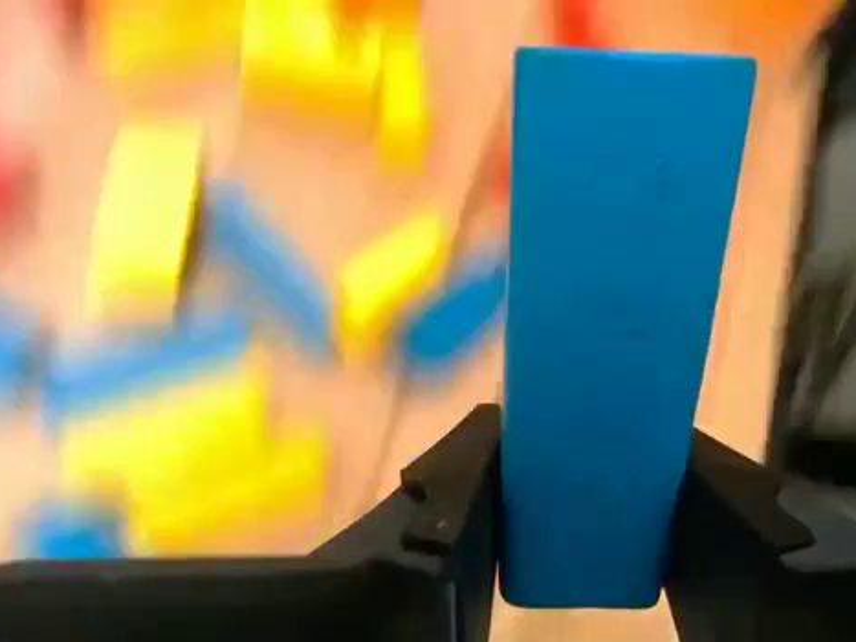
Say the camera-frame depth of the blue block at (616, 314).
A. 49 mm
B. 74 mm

B

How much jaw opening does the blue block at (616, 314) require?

26 mm

